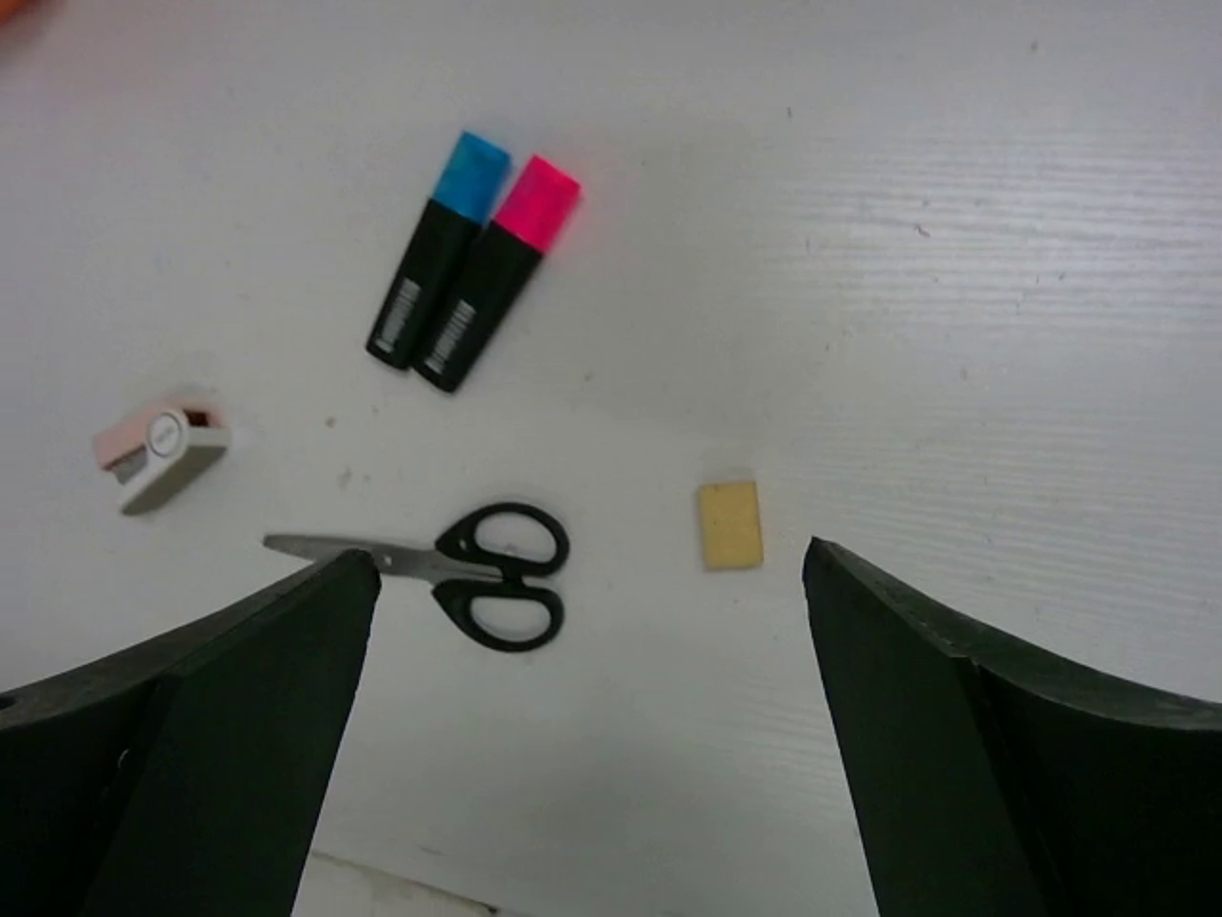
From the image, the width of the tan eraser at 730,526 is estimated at 2.3 cm.
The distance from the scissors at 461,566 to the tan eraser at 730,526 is 12.0 cm.
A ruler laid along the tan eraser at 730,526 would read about 3.3 cm.
